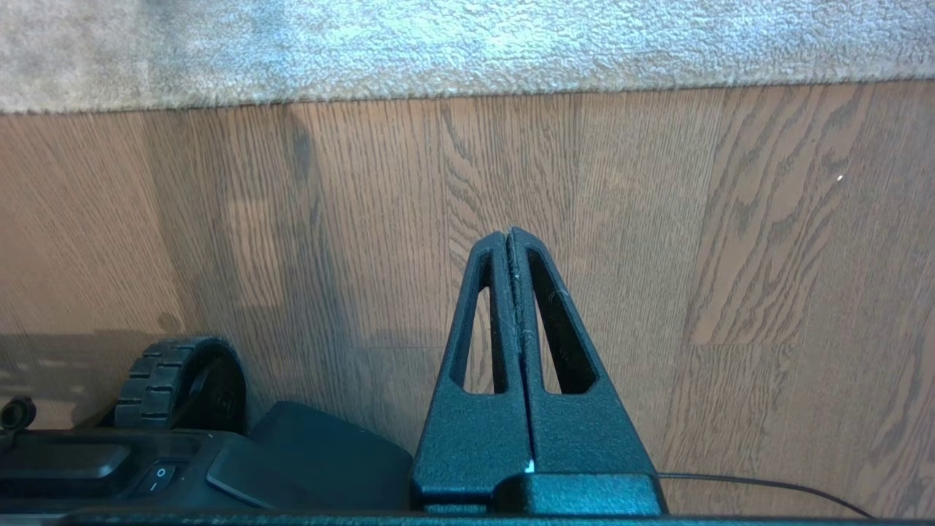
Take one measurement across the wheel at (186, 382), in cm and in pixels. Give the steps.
Real span ≈ 12.1 cm
Opposite edges: (125, 380), (245, 385)
Apparent span = √((245 − 125)² + (385 − 380)²) = 120 px
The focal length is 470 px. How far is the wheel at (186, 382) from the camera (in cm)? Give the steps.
Depth = focal length × real span / apparent span = 470 × 12.1 / 120 = 47.4 cm
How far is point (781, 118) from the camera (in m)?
0.416
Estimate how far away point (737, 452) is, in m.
0.578
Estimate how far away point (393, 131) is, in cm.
43.9
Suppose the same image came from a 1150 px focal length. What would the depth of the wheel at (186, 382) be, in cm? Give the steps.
Depth = focal length × real span / apparent span = 1150 × 12.1 / 120 = 116.0 cm
